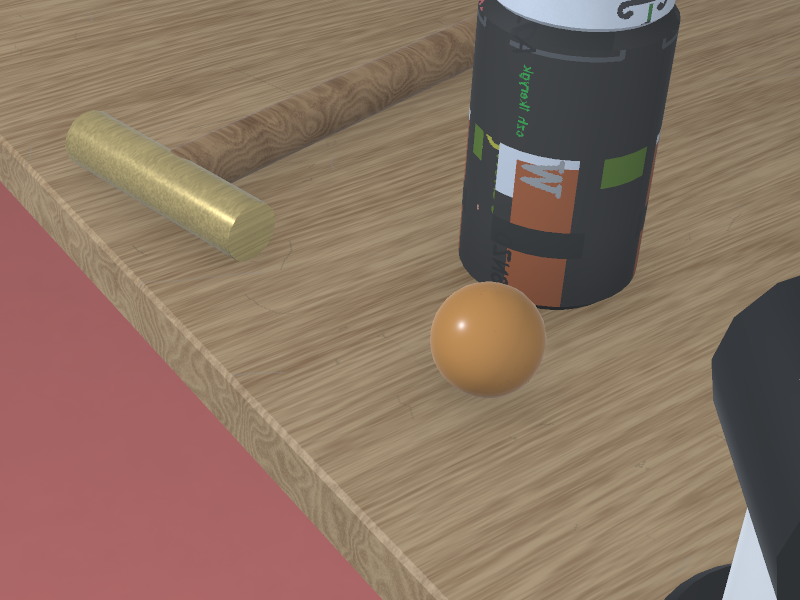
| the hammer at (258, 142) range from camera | 0.609m |
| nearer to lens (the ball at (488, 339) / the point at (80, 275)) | the ball at (488, 339) |
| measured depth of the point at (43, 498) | 1.709m |
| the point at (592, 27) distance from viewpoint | 0.473m |
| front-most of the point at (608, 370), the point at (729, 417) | the point at (729, 417) |
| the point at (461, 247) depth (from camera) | 0.561m |
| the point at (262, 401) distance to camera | 0.496m |
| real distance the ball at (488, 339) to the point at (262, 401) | 0.088m |
